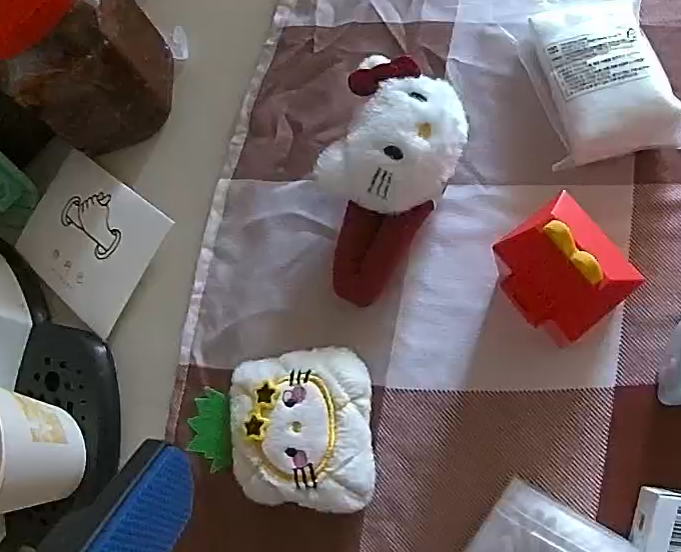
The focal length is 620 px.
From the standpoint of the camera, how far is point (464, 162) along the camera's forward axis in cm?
30.8

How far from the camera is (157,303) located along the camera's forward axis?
331mm

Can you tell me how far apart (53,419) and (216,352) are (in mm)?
95

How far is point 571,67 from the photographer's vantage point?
27.7 centimetres

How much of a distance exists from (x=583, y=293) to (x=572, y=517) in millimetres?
91

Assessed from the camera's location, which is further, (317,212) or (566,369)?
(317,212)

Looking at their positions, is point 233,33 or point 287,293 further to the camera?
point 233,33

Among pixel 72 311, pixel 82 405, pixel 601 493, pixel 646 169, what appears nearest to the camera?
pixel 601 493

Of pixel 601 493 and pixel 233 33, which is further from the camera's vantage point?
pixel 233 33

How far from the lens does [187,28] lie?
0.380 metres

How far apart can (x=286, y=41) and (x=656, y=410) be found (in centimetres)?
29.1

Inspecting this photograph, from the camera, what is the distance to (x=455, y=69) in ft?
1.060

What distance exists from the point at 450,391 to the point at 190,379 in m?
0.134

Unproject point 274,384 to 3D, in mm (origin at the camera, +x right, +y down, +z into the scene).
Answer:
(-30, 47, 268)

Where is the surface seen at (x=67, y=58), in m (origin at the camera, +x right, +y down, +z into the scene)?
(-0.142, -0.107, 0.278)

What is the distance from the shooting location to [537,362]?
27.5cm

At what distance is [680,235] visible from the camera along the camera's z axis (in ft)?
0.892

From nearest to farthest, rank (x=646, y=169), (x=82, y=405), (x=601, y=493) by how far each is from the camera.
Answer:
(x=601, y=493) < (x=646, y=169) < (x=82, y=405)

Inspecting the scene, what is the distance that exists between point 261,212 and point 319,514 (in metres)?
0.157

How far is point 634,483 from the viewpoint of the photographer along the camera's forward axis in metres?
0.249

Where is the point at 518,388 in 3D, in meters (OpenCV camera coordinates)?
(0.081, 0.053, 0.274)

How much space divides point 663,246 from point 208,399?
0.238m

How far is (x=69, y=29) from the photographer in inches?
10.61
